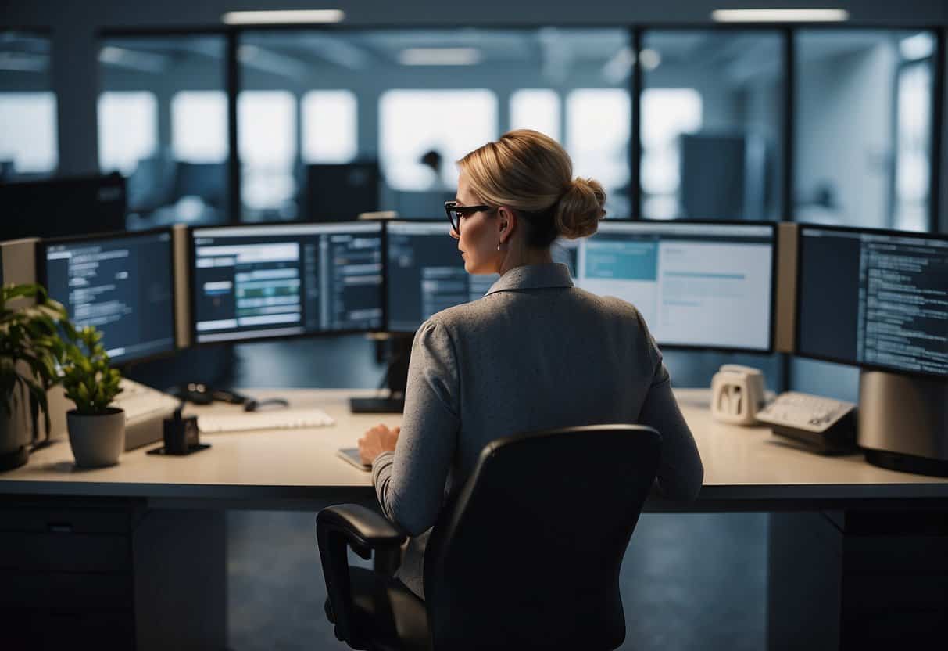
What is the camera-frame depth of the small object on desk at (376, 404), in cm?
296.7
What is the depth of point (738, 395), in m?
2.812
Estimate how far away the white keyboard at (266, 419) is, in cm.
279.1
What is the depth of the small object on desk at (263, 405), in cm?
302.3
